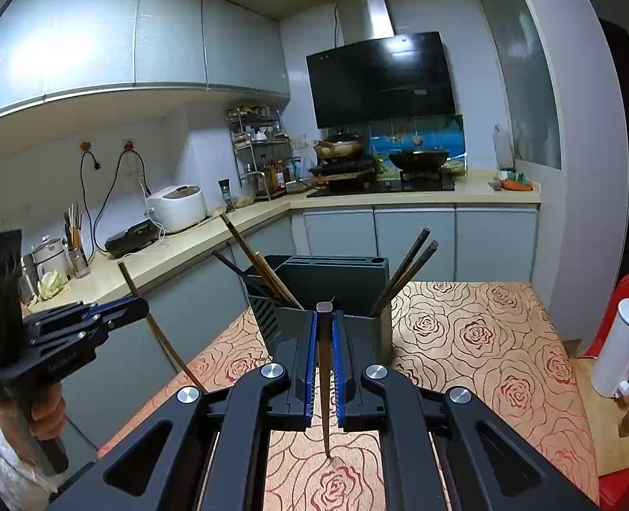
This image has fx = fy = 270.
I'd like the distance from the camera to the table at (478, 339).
The camera is 373 millimetres from the table at (478, 339).
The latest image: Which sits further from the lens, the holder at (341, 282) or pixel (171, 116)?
It's pixel (171, 116).
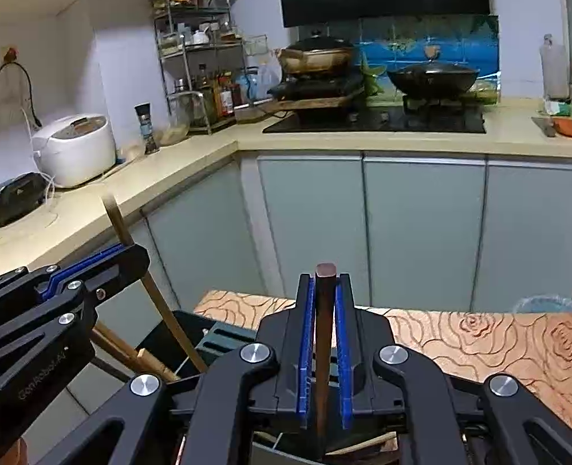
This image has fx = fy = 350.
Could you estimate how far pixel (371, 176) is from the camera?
1020 millimetres, roughly.
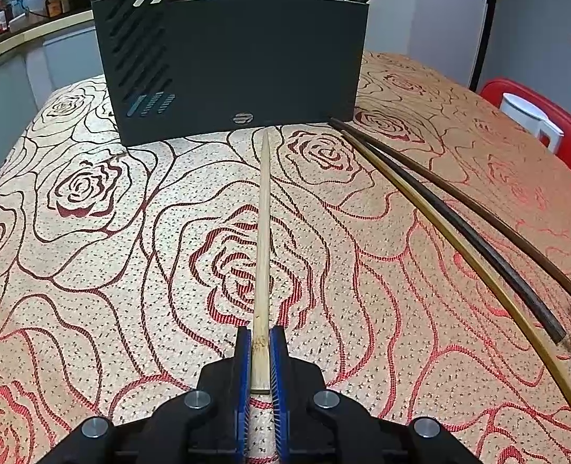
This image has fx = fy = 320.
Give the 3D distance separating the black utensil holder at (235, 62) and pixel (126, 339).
Straight line: 203 millimetres.
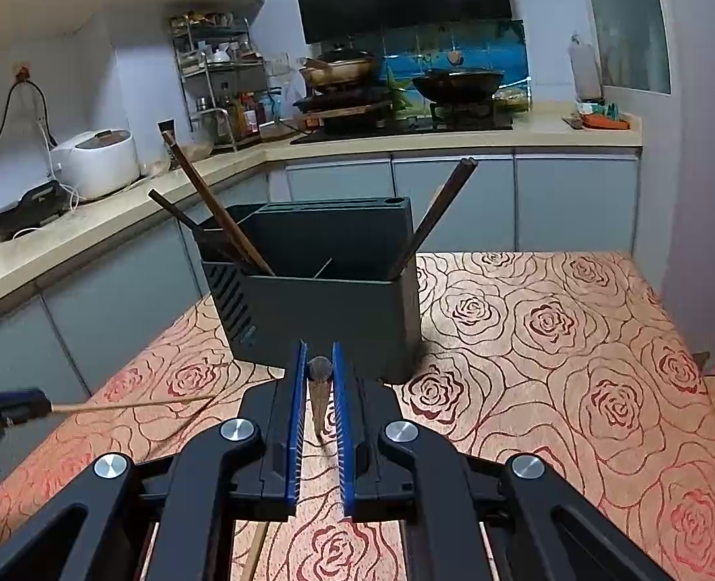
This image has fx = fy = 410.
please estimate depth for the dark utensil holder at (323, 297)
Maybe 361 millimetres.
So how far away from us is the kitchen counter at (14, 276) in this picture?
That's 550 millimetres.
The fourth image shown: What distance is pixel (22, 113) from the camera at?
The depth is 952 millimetres.
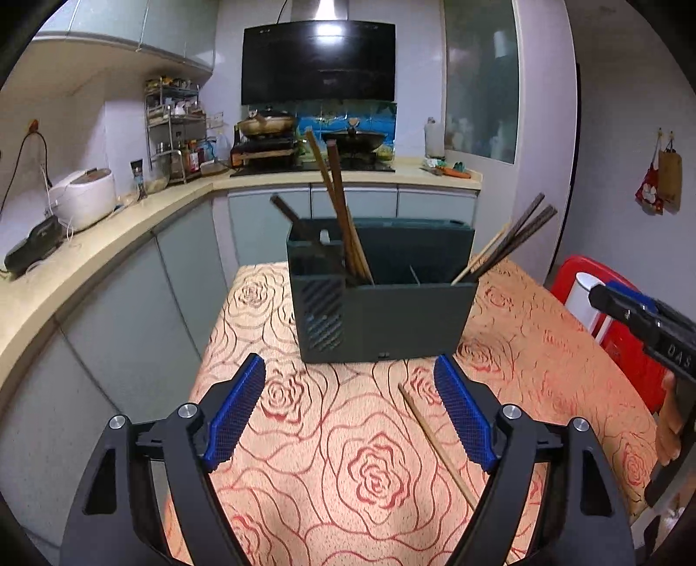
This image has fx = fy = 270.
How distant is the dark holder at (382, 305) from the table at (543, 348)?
Straight line: 290 millimetres.
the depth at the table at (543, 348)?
Maybe 335 millimetres.
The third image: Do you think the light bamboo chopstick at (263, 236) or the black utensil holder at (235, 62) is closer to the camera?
The light bamboo chopstick, by the look of it.
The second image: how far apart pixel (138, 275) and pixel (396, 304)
~1173 millimetres
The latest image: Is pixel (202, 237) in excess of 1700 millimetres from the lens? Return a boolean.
False
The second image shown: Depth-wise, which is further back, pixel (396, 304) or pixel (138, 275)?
That's pixel (396, 304).
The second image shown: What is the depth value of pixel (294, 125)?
I'd say 1220 millimetres.
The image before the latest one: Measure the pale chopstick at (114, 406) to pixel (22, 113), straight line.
Estimated: 1291 millimetres.
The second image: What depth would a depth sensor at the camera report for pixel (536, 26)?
The depth is 942 millimetres.
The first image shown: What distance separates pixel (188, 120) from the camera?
Looks like 1184 millimetres.
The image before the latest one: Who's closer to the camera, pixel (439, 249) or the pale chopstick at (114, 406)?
That's the pale chopstick at (114, 406).
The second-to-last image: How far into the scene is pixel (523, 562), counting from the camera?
It's about 51 millimetres away.
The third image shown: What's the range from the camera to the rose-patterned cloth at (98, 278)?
Approximately 145 millimetres.
